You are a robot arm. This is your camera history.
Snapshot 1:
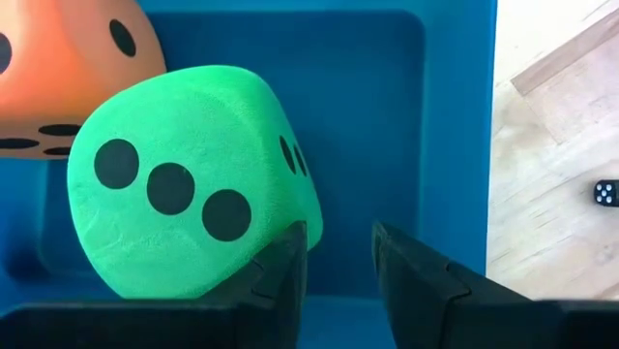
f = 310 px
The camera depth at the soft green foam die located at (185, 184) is 0.101 m.
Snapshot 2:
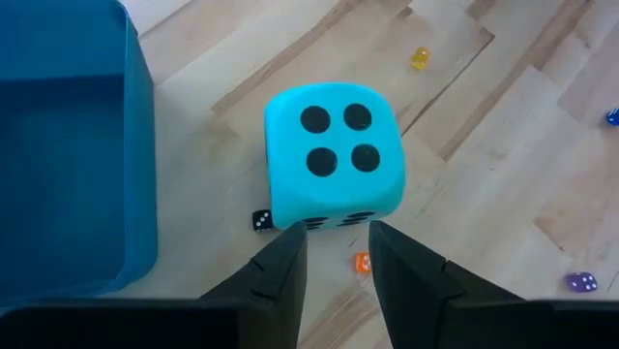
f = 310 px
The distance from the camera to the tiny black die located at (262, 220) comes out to 0.235 m.
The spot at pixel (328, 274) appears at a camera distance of 0.232 m.
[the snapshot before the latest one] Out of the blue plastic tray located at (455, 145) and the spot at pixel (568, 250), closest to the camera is the blue plastic tray located at (455, 145).
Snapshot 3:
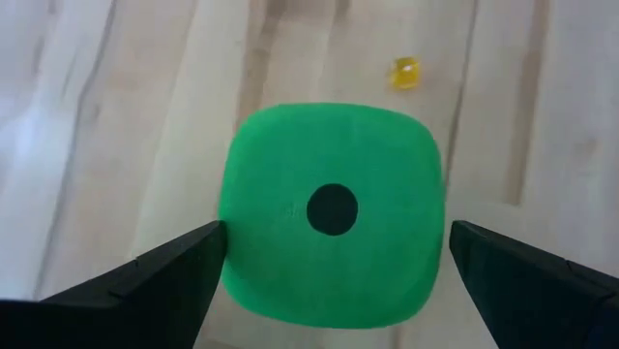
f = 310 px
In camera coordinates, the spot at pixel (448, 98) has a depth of 0.188 m.
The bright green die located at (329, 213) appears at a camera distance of 0.104 m.
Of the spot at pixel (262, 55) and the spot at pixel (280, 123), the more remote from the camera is the spot at pixel (262, 55).
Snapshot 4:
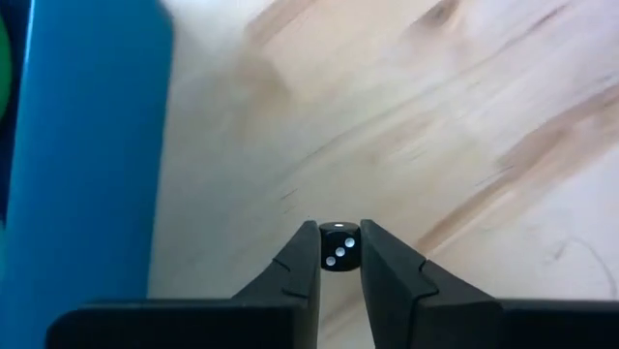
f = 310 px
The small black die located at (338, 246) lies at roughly 0.099 m from the camera.
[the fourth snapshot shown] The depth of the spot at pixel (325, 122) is 0.131 m.
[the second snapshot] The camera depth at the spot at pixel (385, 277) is 0.091 m.
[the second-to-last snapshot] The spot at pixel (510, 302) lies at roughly 0.080 m from the camera.
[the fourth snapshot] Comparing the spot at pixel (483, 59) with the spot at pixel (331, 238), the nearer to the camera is the spot at pixel (331, 238).
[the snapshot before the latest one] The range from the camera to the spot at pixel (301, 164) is 0.107 m.
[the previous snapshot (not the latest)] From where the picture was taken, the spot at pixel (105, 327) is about 0.053 m away.
